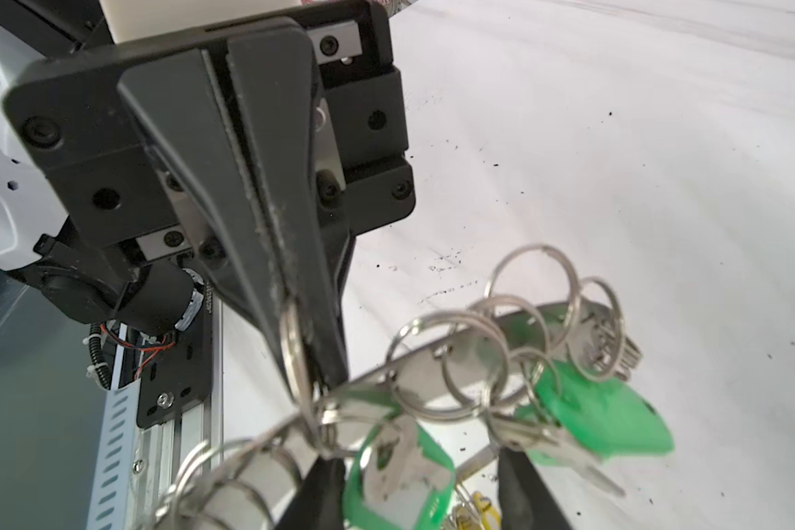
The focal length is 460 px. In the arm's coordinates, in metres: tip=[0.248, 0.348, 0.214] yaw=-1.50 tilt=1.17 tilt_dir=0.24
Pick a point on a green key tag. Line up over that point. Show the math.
Green key tag: at (404, 471)
Where the gripper would land: (411, 473)
Gap right in the picture ≈ 0.002 m
Gap up in the picture ≈ -0.001 m
Picture right, in the arm's axes = (cos(yaw), sin(yaw)) = (cos(-1.50), sin(-1.50)) = (0.071, -0.997)
Picture up, in the arm's axes = (-sin(yaw), cos(yaw)) = (0.997, 0.071)
Move = gap right × picture right + gap up × picture up = 0.002 × (0.071, -0.997) + (-0.001) × (0.997, 0.071) = (-0.001, -0.002) m
New position = tip + move = (0.248, 0.348) + (-0.001, -0.002) = (0.247, 0.346) m
Length of the move = √((-0.001)² + (-0.002)²) = 0.002 m
Already lined up (within 0.02 m)? 0.002 < 0.02, so yes
